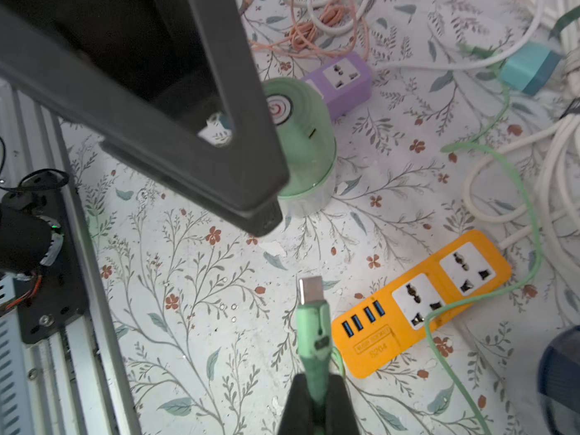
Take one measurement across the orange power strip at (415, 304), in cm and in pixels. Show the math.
Actual size ≈ 15.9 cm
Edges: (341, 355), (497, 248)
Size in the image = √((497 - 341)² + (355 - 248)²) = 189 px
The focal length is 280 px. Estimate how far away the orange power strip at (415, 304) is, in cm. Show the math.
Distance = focal length × actual size / size in the image = 280 × 15.9 / 189 = 23.6 cm
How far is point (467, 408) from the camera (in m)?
0.234
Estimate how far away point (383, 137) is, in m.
0.327
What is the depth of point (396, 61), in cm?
35.0
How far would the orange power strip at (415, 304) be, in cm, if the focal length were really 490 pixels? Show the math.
Distance = focal length × actual size / size in the image = 490 × 15.9 / 189 = 41.2 cm
